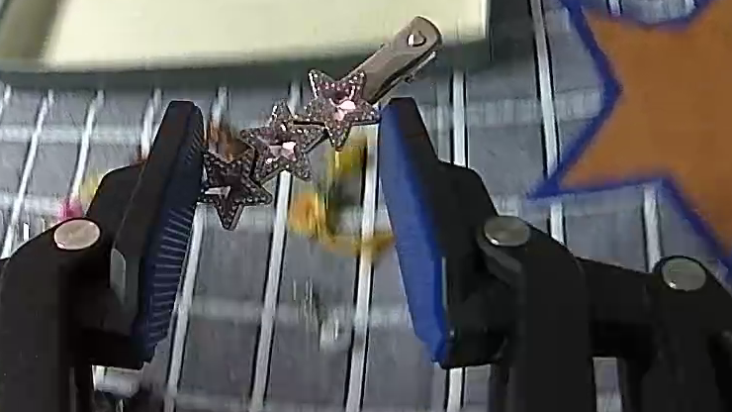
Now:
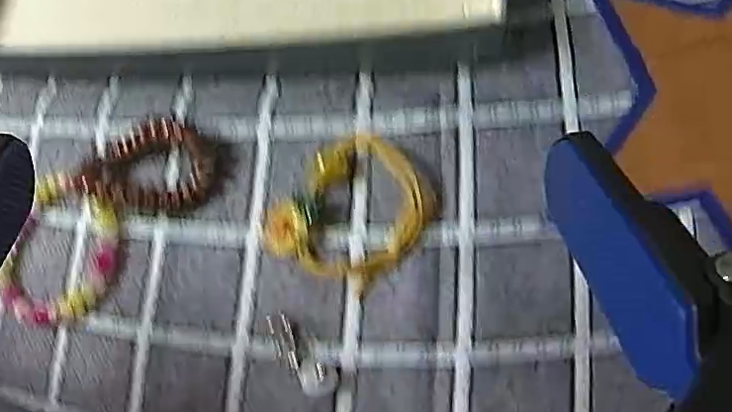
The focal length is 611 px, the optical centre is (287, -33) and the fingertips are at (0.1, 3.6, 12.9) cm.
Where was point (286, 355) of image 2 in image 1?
[308, 318]
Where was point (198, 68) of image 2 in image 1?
[231, 80]
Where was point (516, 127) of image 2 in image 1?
[502, 123]
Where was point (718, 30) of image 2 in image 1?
[680, 39]
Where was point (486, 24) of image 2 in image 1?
[474, 38]
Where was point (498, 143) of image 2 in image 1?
[486, 137]
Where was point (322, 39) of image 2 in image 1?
[336, 53]
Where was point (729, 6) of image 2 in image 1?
[690, 19]
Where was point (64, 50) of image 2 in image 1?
[113, 65]
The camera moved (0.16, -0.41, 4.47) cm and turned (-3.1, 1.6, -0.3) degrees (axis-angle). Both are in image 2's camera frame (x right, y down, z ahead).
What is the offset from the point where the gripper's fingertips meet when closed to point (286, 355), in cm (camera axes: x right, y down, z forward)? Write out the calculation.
Same point in image 1: (308, 318)
Lens distortion: too large to triangulate
Depth by eye ≈ 18.0 cm
Right of the camera ≈ 0.0 cm
Down from the camera ≈ 13.4 cm
From the fingertips = (right, down, depth) - fingertips = (0.0, 13.4, 18.0) - (0.1, 3.6, 12.9) = (-0.1, 9.8, 5.1) cm
Between the fingers? no
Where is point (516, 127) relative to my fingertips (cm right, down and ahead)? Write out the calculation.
Same point in image 1: (502, 123)
Lens distortion: large, but it has little effect on this depth
With the camera's turn undone = (502, 123) rotated by (3.1, -1.6, 0.3) degrees = (480, 88)
Disparity in y = 88 - 127 = -39 px
Pixels from centre = 88 - (-33) = 121 px
Depth = (focal length * move down - pixels from centre * move ahead) / disparity = (611 * (-0.41) - 121 * 4.47) / (-39) = (-250.51 - 540.87) / (-39) = -791.38 / (-39) = 20.3 cm
Right of the camera ≈ 8.2 cm
Down from the camera ≈ 5.7 cm
From the fingertips = (right, down, depth) - fingertips = (8.2, 5.7, 20.3) - (0.1, 3.6, 12.9) = (8.1, 2.1, 7.4) cm
Between the fingers? no
